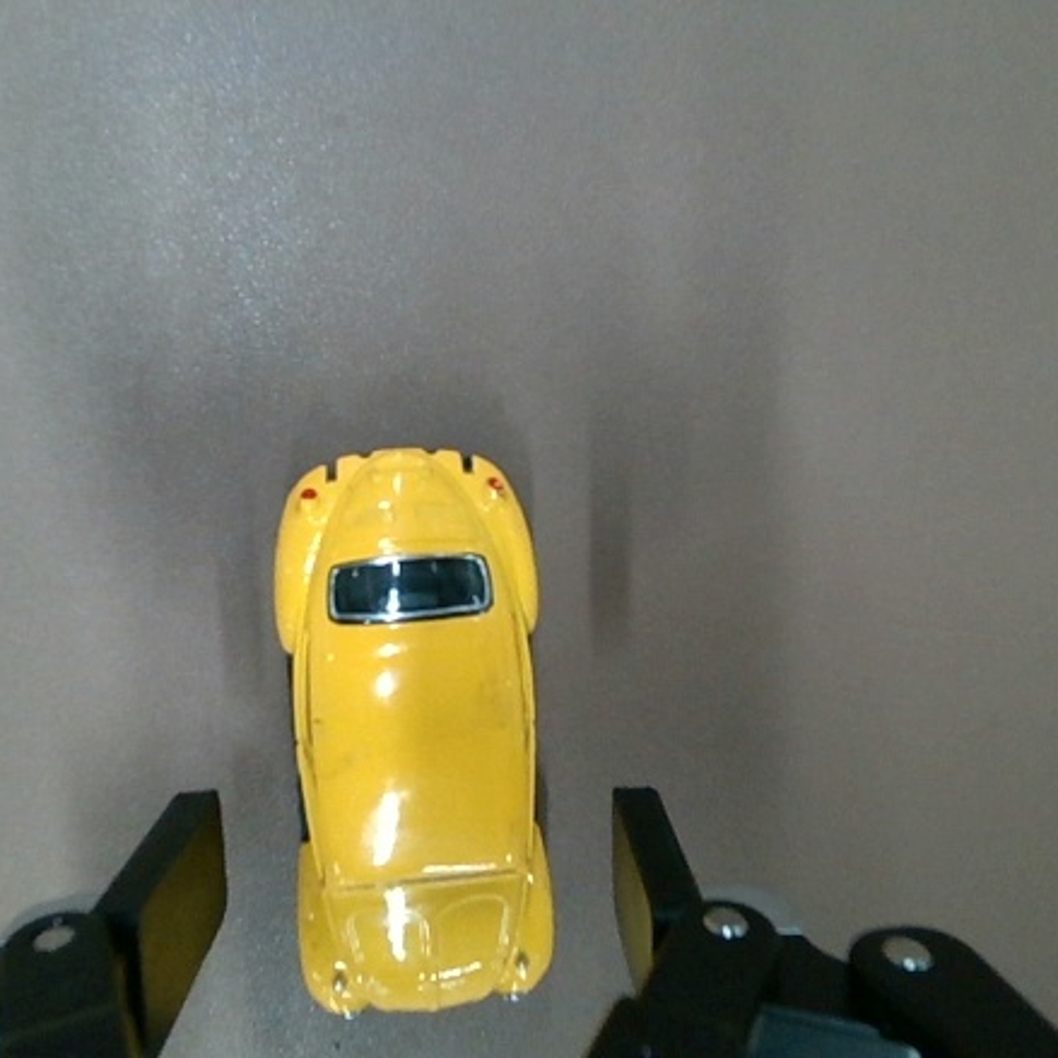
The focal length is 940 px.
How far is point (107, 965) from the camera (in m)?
0.106
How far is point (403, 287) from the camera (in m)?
0.176
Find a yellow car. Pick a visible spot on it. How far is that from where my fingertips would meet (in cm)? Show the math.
Where the fingertips would meet: pixel (419, 823), depth ≈ 16.4 cm
Yellow car: pixel (408, 577), depth ≈ 15.6 cm
Forward = object depth - fingertip depth = 15.6 - 16.4 = -0.8 cm
Right of the fingertips ≈ -0.1 cm
Down from the fingertips ≈ -4.4 cm
Straight-line distance = √(forward² + right² + down²) = √((-0.8)² + (-0.1)² + (-4.4)²) = 4.5 cm
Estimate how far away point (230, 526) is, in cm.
17.8
